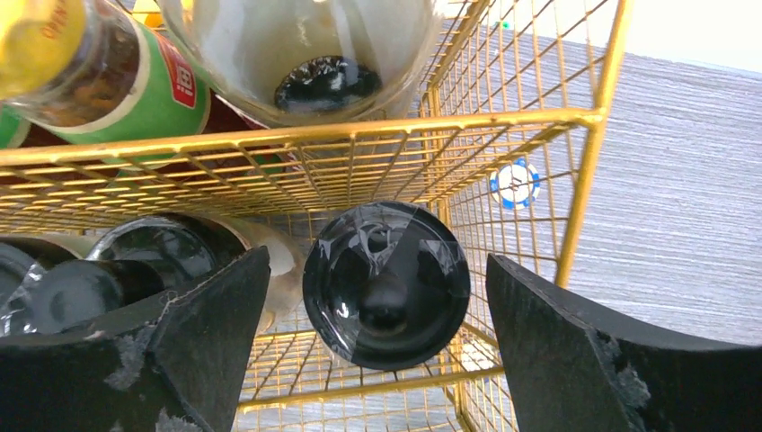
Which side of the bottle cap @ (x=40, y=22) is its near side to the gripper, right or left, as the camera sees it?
right

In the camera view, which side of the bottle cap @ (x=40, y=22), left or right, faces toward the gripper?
right

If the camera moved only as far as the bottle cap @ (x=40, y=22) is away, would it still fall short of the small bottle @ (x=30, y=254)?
yes

